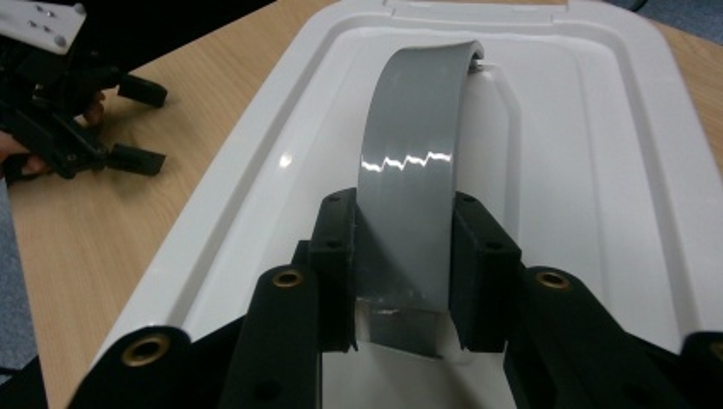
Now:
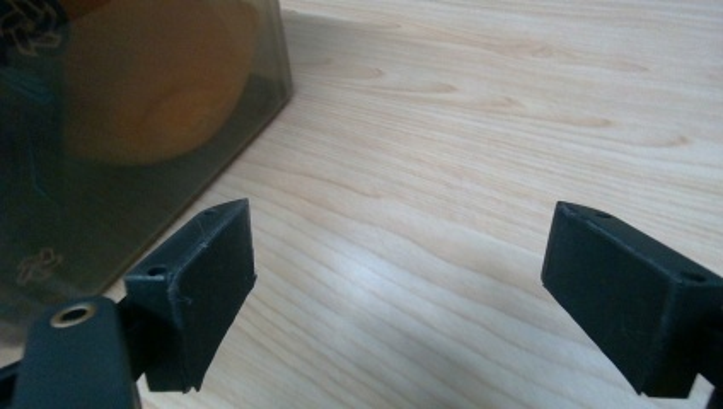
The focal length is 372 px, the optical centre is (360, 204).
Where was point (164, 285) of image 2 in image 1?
on the gripper
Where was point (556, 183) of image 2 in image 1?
out of view
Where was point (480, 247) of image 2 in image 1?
out of view
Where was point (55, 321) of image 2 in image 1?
on the gripper
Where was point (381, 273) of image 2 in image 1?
out of view
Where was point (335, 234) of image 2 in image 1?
out of view
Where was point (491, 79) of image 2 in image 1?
out of view
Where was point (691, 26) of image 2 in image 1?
out of view
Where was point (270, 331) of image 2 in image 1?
out of view
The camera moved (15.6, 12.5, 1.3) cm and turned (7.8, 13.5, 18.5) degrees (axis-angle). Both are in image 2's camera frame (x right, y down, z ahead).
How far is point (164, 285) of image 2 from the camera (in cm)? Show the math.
Match in image 1: it moves with the camera, so can't triangulate
Depth ≈ 6.2 cm
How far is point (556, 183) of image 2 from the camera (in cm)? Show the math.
Match in image 1: out of view, so can't triangulate
Depth ≈ 17.1 cm
